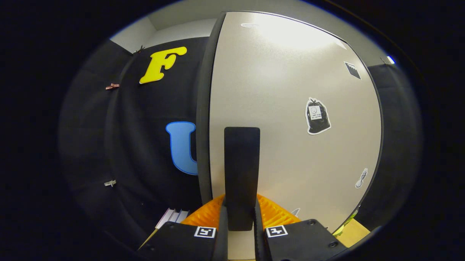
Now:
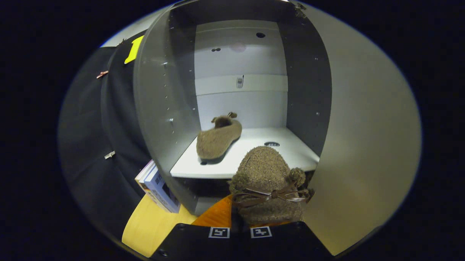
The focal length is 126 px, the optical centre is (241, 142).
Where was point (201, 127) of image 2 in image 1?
hidden
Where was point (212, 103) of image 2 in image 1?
hidden
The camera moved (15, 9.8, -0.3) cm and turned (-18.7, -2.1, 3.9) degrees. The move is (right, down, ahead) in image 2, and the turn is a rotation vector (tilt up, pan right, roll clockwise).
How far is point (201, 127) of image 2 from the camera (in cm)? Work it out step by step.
Same point in image 1: hidden, so can't triangulate
Depth by eye ≈ 49.8 cm
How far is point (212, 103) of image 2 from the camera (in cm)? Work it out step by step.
Same point in image 1: hidden, so can't triangulate
Depth by eye ≈ 44.7 cm
